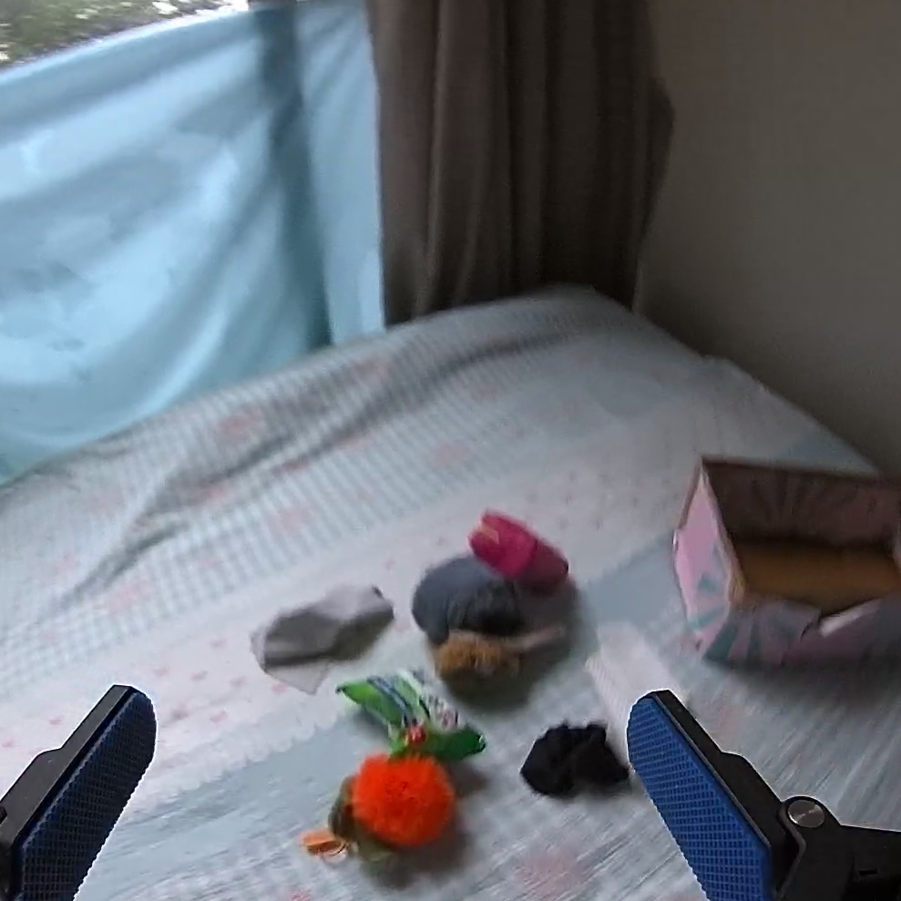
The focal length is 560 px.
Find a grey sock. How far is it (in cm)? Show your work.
Pixel: (323, 625)
Opposite edges: (269, 671), (376, 588)
Apparent span = √((376 - 269)² + (671 - 588)²) = 135 px
Real span ≈ 12.6 cm
Depth = focal length · real span / apparent span = 560 · 12.6 / 135 = 52.3 cm
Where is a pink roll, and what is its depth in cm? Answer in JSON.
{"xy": [517, 547], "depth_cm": 46.5}
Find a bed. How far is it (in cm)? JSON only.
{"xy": [121, 559], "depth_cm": 58.4}
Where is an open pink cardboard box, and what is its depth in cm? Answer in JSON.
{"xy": [818, 559], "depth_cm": 51.4}
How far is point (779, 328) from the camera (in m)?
0.81
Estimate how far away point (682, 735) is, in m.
0.09
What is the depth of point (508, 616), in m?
0.46
